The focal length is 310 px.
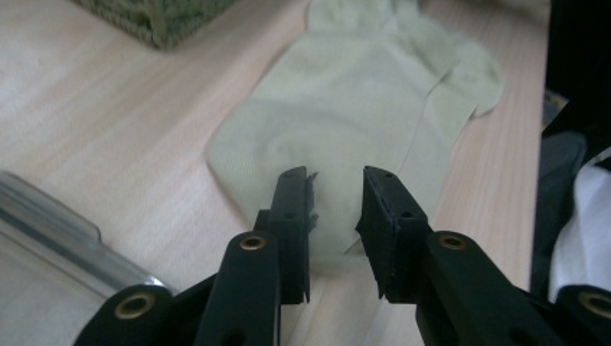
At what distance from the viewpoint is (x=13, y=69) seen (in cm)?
12.7

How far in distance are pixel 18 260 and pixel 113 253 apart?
0.026 meters

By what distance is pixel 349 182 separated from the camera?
12.5cm

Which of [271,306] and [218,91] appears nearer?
[271,306]

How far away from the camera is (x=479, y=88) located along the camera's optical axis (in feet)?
0.651

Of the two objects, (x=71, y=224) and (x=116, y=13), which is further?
(x=116, y=13)

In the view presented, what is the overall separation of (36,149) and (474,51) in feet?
0.831

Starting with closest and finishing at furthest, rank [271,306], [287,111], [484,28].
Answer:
[271,306], [287,111], [484,28]

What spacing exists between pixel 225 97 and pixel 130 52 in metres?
0.049

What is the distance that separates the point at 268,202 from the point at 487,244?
0.351ft

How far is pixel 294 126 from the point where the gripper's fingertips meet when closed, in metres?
0.037

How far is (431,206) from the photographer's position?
144 millimetres

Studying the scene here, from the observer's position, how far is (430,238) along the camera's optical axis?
6.9 cm

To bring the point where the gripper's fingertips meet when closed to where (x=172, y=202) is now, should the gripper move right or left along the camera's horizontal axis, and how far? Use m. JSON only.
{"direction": "left", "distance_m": 0.060}

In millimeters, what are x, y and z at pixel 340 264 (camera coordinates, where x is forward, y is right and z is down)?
(113, 13, 33)

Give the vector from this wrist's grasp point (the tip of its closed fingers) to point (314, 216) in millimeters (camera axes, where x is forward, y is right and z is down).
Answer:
(-2, -6, 8)

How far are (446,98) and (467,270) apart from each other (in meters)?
0.151

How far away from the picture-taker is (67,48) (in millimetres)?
138

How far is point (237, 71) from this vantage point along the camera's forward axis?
15.7 cm

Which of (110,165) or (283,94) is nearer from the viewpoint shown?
(110,165)

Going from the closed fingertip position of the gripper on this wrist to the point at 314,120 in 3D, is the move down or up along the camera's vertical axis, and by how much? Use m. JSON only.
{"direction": "up", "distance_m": 0.031}

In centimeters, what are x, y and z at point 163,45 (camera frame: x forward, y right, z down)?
(14.7, -6.7, -6.0)

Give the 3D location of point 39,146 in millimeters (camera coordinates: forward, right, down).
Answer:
(115, -99, -10)

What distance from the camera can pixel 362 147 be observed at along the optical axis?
0.466 feet

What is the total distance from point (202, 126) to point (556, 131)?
0.423 meters

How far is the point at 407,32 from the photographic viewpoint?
20.2 centimetres

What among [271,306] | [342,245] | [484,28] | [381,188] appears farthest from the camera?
[484,28]
